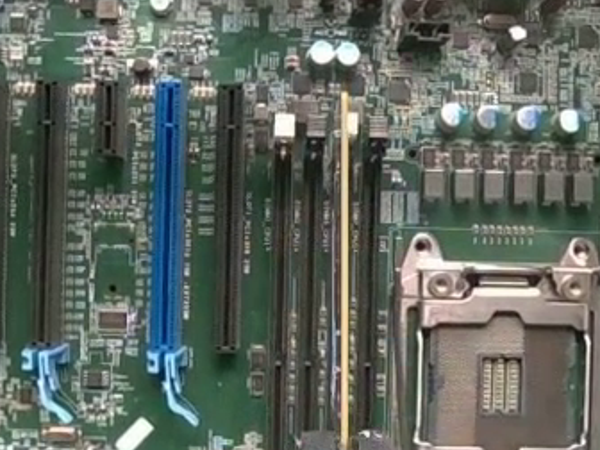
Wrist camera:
In camera coordinates, the green motherboard near (111,243) has a depth of 243mm.
The distance from the camera to the square silver CPU socket near (504,366) is 245mm.
Straight-line distance, point (386,95) to the square silver CPU socket near (504,366): 103mm.
From the lens, point (22,383) is about 241mm away.
